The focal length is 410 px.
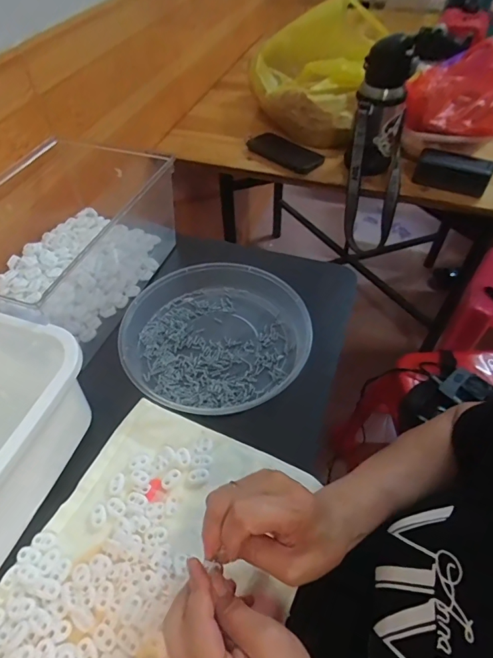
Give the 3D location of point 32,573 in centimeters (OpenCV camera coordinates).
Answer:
(-19.1, 21.8, 36.5)

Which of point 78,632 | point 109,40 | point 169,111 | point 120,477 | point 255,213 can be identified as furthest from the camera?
point 255,213

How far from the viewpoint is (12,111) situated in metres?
0.573

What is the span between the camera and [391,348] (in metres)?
1.472

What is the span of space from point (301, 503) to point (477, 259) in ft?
4.571

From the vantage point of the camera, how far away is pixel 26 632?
0.340m

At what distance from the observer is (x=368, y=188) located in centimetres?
80.2

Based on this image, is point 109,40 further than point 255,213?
No

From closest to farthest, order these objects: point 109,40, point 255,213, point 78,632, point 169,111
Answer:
point 78,632, point 109,40, point 169,111, point 255,213

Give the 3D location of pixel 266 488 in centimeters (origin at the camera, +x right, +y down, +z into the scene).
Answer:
(1.4, 11.4, 29.2)

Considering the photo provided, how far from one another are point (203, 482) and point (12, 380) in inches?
10.88

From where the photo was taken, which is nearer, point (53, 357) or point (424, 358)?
point (53, 357)

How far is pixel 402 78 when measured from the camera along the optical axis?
2.371 ft

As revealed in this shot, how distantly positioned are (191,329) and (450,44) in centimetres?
128.2

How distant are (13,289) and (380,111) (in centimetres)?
67.4

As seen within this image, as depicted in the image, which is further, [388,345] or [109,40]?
[388,345]

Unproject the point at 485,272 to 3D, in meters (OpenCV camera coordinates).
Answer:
(0.808, -0.190, 1.382)

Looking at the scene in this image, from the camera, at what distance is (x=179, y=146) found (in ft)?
3.166

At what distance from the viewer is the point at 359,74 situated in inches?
33.55

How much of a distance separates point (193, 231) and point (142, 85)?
46.0 centimetres

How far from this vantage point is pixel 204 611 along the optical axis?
0.268m

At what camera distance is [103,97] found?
911 millimetres

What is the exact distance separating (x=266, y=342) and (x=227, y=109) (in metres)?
0.906
